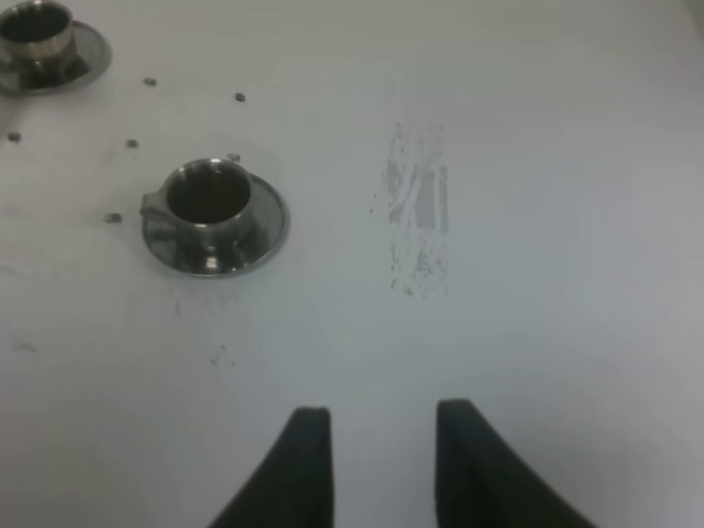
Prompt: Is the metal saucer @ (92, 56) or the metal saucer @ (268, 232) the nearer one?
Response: the metal saucer @ (268, 232)

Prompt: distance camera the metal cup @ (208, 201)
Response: 17.2 in

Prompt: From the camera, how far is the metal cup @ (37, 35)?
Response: 20.8 in

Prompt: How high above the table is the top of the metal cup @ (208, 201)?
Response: 1.7 in

